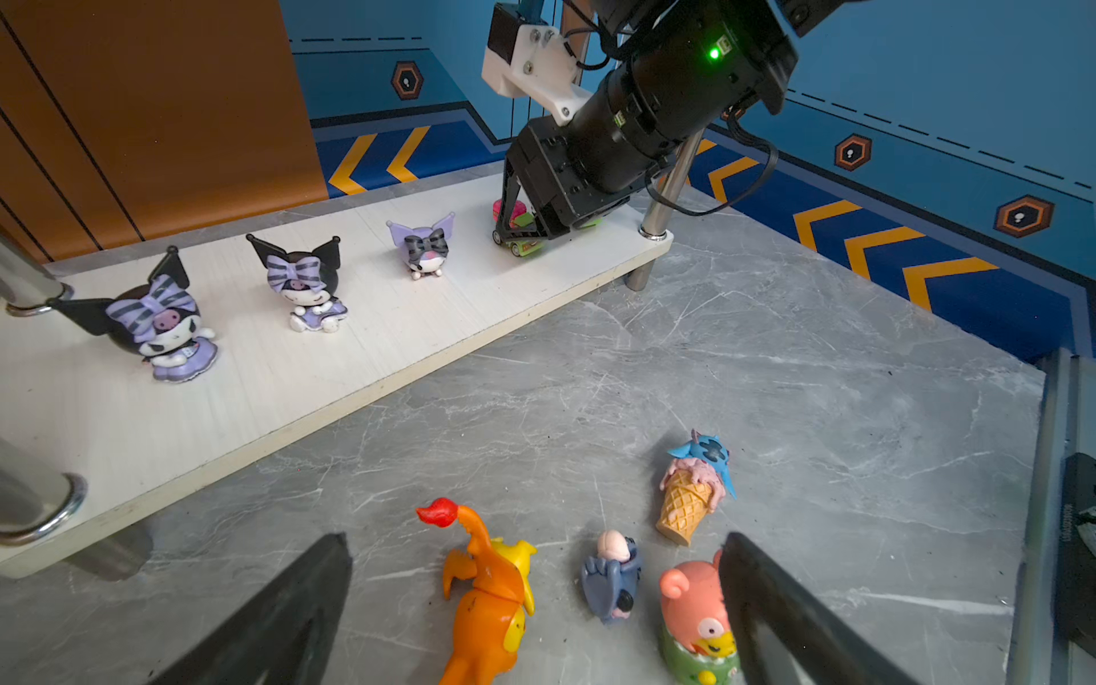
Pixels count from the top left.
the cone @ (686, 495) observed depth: 26 cm
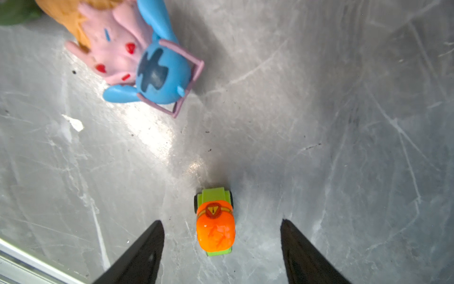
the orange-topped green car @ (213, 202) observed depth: 11 cm
